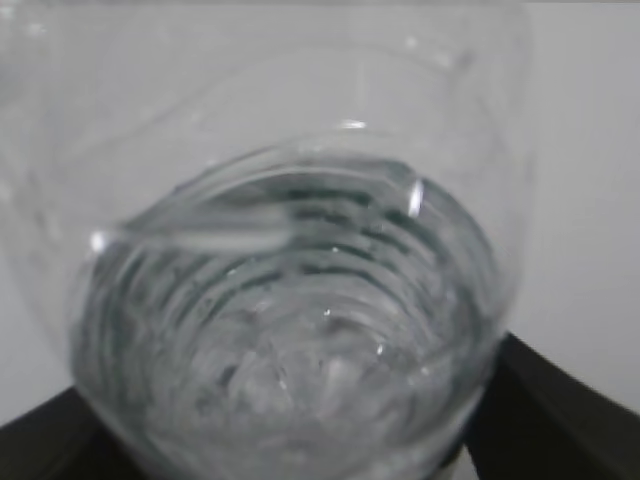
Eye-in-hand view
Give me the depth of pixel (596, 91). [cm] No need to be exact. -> 27
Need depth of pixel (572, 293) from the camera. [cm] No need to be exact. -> 17
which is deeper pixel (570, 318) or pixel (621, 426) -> pixel (570, 318)
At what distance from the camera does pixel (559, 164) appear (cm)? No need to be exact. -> 23
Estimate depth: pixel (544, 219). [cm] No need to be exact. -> 20
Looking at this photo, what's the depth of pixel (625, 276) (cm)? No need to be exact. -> 18
